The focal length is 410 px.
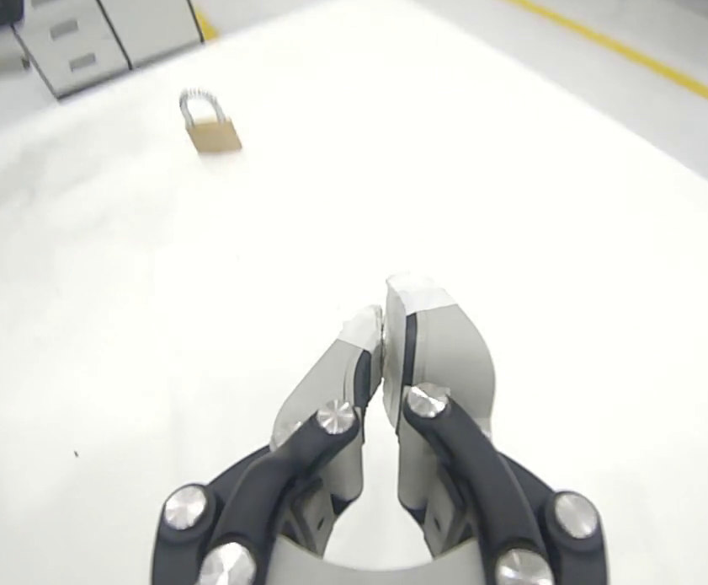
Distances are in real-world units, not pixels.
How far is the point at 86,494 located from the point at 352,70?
467 mm

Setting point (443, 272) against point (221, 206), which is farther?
point (221, 206)

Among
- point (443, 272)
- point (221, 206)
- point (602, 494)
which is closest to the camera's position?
point (602, 494)

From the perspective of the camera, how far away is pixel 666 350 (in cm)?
22.3

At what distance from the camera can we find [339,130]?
39.7 centimetres

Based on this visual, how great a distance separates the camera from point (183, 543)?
66 millimetres

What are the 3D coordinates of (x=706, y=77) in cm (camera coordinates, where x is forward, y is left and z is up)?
(159.1, -148.2, 90.2)

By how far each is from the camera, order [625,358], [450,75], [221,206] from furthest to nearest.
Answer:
[450,75] → [221,206] → [625,358]

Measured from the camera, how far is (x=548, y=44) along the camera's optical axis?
183.7 centimetres

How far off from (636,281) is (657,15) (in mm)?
2535

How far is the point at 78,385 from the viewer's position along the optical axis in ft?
0.901

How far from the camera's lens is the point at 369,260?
0.292 m

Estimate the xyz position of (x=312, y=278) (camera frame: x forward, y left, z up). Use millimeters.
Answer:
(291, 26, 10)

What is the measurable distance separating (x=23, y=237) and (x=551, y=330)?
18.35 inches

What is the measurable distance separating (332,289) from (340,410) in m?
0.200

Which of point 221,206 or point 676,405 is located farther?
point 221,206

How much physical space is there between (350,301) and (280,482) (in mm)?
203

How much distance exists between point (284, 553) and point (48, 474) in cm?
26.2

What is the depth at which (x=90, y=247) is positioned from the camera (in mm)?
356

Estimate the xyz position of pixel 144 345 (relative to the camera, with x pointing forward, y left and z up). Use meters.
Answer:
(0.284, 0.145, -0.037)

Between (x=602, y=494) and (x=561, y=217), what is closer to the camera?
(x=602, y=494)

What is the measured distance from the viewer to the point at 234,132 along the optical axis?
39.5cm

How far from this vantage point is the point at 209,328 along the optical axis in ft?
0.923
